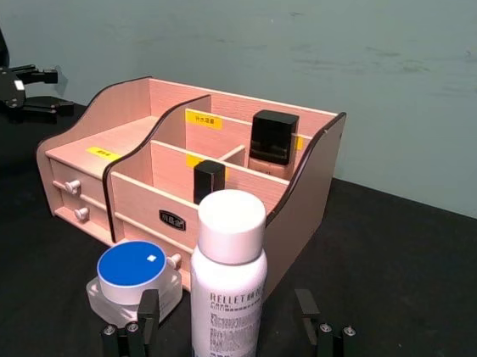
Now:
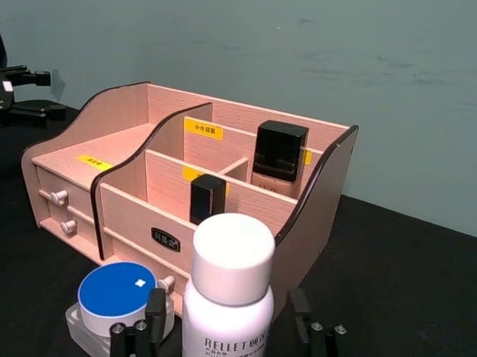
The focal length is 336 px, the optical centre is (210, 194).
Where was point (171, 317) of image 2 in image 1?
[179, 289]
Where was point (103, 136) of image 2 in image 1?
[110, 129]
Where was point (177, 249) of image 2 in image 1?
[183, 228]
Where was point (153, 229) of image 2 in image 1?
[160, 211]
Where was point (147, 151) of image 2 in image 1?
[152, 141]
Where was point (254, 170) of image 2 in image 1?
[250, 156]
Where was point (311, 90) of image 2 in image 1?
[305, 80]
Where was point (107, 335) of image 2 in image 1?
[125, 303]
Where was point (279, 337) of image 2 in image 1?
[277, 304]
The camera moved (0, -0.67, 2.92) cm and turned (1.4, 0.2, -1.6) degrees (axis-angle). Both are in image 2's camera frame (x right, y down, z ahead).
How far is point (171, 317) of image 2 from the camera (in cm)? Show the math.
In image 1: (179, 289)
Lens distortion: small
Without the rotation = (179, 289) rotated by (-1.4, -0.2, 1.6) degrees = (175, 297)
Shift in y = 297 − 317 = -20 px
Pixels from centre = 297 − 194 = 103 px
Depth = (focal length × move down − pixels from centre × move ahead) ÷ shift = (336 × (-0.67) − 103 × 2.92) ÷ (-20) = (-225.12 − 300.76) ÷ (-20) = -525.88 ÷ (-20) = 26.3 cm
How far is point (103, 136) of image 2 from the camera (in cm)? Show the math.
In image 1: (110, 129)
Lens distortion: small
Without the rotation = (110, 129) rotated by (-1.4, -0.2, 1.6) degrees = (111, 135)
Shift in x = 111 − 103 = 8 px, too small to triangulate
Depth by eye ≈ 41.2 cm
